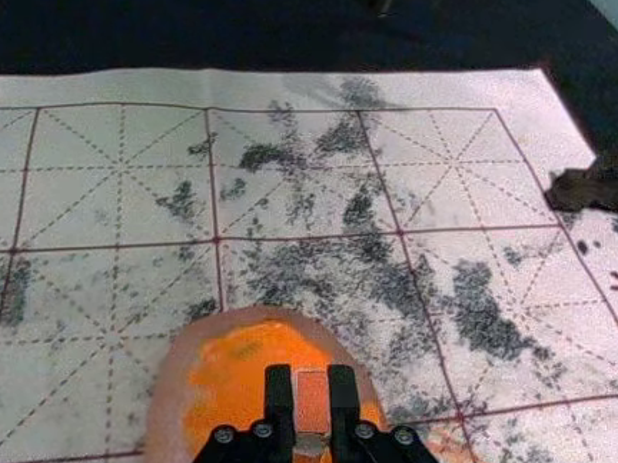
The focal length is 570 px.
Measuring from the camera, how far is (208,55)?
1.233ft

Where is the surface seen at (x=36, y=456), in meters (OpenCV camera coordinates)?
(-0.105, 0.086, 0.215)

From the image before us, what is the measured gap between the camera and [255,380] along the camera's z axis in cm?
23.0

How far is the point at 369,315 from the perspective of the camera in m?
0.274

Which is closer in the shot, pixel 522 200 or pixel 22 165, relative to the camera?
pixel 22 165

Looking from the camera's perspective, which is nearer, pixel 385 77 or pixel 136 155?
pixel 136 155

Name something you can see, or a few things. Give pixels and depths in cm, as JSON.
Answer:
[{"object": "block", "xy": [314, 403], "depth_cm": 15.0}, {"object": "orange ink dish", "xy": [170, 429], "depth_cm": 21.4}]

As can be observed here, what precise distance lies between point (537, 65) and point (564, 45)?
0.046 meters

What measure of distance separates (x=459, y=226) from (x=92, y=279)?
0.195m

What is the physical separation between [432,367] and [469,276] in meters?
0.058

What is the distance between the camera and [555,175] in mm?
353

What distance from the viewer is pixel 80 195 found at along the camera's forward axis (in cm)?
29.0

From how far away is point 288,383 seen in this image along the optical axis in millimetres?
150

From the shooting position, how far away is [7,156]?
11.75 inches

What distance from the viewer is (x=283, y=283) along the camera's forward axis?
27.7 cm

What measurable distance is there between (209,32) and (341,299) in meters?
0.226

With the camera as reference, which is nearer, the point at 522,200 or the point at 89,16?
the point at 522,200

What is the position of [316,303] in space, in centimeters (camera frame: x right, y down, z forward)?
(0.4, 3.4, 27.4)
